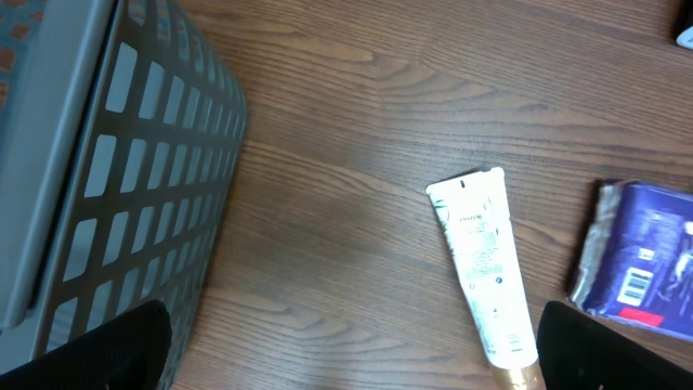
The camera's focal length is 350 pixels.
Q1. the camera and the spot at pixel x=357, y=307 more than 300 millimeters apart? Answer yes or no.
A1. yes

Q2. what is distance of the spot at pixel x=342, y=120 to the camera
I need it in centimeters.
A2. 36.9 centimeters

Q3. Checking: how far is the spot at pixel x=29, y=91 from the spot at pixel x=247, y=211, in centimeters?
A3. 27.7 centimeters

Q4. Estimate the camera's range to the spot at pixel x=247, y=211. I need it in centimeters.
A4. 38.1 centimeters

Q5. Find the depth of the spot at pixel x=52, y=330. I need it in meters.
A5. 0.143 meters

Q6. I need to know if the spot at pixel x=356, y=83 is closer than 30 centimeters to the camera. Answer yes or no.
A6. no

